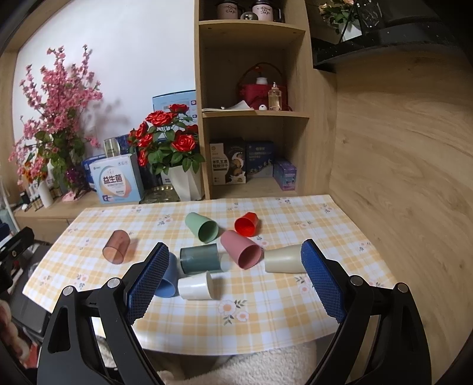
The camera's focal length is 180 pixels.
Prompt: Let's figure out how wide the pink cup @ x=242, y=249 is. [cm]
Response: Just about 6 cm.

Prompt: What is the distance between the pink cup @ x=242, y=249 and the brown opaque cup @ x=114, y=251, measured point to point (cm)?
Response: Around 35 cm, point to point.

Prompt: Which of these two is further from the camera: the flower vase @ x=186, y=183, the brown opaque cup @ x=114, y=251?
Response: The flower vase, I'd say.

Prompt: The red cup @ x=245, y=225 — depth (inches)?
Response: About 22 in from the camera.

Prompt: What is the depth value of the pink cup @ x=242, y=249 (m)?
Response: The depth is 0.41 m.

